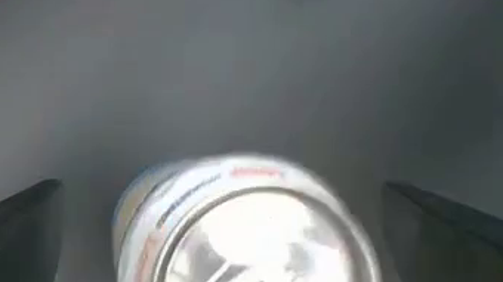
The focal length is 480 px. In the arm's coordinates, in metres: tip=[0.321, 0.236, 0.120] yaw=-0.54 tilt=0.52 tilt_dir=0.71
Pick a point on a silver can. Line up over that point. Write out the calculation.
Silver can: pixel (249, 278)
Where the gripper would land: (233, 201)
Error right in the picture ≈ 0.004 m
Error up in the picture ≈ -0.018 m
Picture right, in the arm's axes = (cos(yaw), sin(yaw)) = (cos(-0.54), sin(-0.54)) = (0.858, -0.514)
Picture up, in the arm's axes = (-sin(yaw), cos(yaw)) = (0.514, 0.858)
Move = error right × picture right + error up × picture up = 0.004 × (0.858, -0.514) + (-0.018) × (0.514, 0.858) = (-0.006, -0.017) m
Target = tip + move = (0.321, 0.236) + (-0.006, -0.017) = (0.315, 0.219) m
Length of the move = √((-0.006)² + (-0.017)²) = 0.018 m
Lined up to begin with (within 0.02 m)? 0.018 < 0.02, so yes
